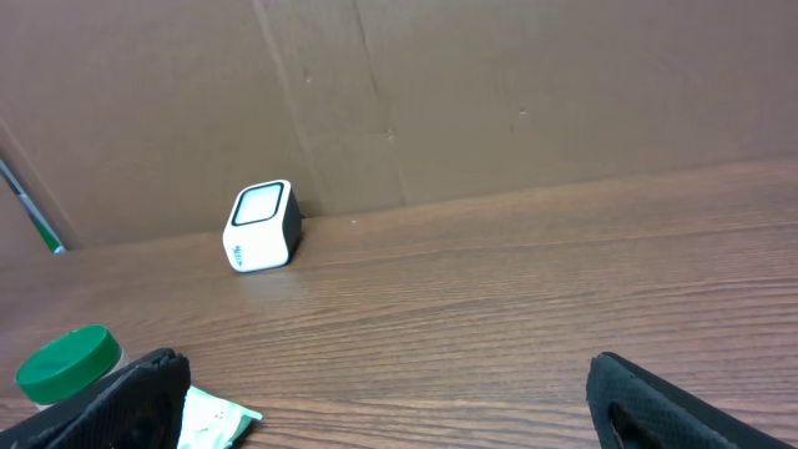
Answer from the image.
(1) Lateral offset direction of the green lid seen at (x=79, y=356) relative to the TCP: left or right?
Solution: left
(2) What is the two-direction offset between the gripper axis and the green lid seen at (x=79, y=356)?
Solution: left by 0.255m, down by 0.160m
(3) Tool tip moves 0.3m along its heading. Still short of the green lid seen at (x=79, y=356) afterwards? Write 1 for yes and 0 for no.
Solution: 0
